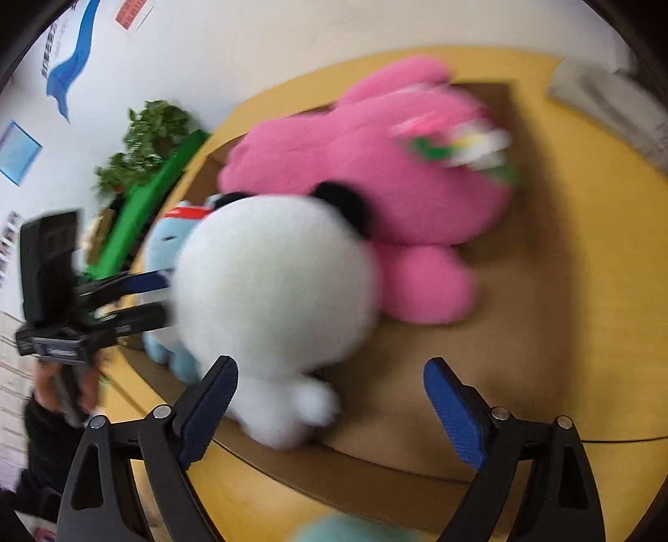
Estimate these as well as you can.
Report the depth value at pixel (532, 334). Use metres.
0.151
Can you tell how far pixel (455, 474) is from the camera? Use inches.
5.4
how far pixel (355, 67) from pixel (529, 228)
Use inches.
23.4
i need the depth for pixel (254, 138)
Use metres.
0.205
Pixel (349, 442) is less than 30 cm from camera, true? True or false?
true
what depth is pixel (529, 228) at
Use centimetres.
17.7
